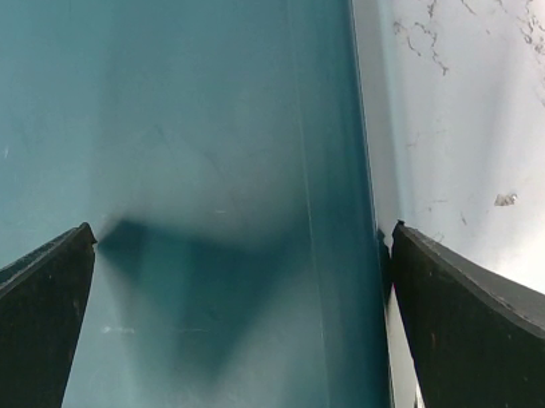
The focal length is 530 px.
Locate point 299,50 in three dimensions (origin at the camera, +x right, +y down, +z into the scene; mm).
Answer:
(7, -38, 127)

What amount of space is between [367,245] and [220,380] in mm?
55

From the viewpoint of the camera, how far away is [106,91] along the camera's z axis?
154 millimetres

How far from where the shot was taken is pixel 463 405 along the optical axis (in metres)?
0.104

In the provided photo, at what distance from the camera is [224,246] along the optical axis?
0.142 m

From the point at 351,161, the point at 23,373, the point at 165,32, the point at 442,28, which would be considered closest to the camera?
the point at 23,373

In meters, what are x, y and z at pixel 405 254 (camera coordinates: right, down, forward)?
(0.034, 0.013, 0.138)

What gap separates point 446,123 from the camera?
27.4cm

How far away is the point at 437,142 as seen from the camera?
10.86 inches

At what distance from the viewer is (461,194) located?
27.3 centimetres

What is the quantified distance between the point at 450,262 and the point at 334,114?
0.042 metres

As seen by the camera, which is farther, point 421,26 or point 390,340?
point 421,26

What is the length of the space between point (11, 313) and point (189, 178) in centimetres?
6.1

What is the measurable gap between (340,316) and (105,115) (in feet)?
0.293

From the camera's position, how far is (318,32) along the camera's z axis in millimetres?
124

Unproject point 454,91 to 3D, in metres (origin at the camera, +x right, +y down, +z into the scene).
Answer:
(0.094, -0.058, 0.272)

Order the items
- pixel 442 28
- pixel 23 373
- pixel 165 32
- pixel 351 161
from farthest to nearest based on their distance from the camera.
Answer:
pixel 442 28, pixel 165 32, pixel 351 161, pixel 23 373

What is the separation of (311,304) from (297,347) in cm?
1.2

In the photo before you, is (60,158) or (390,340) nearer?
(390,340)

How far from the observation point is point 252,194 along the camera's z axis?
0.138 meters

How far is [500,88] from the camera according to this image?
0.869ft

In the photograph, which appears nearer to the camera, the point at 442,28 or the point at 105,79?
the point at 105,79

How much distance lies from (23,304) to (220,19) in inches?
3.45
